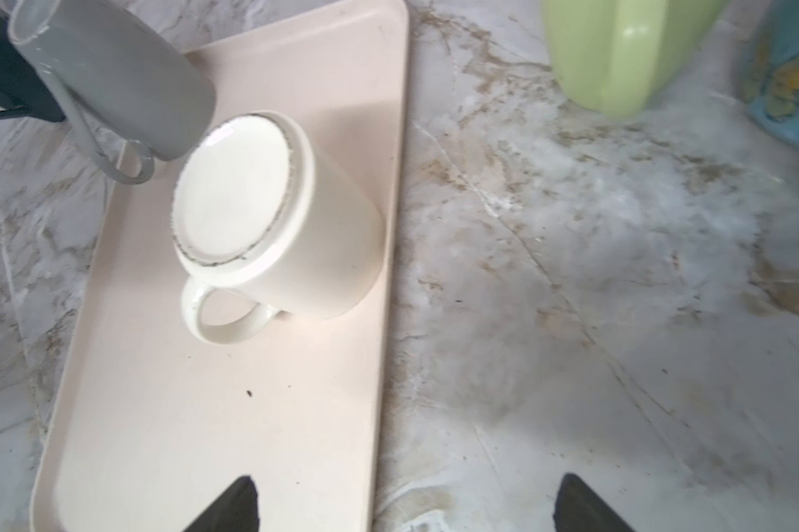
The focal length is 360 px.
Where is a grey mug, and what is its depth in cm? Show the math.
Pixel: (113, 73)
Endpoints: (65, 113), (147, 26)
Span in the image = √((147 - 65)² + (113 - 26)²) = 120 px
Actual span ≈ 8.1 cm
Depth = focal length · actual span / span in the image = 360 · 8.1 / 120 = 24.3 cm
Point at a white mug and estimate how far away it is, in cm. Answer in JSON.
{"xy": [275, 222], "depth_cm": 14.7}
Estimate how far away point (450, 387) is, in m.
0.190
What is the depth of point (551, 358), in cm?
17.7
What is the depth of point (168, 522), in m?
0.231
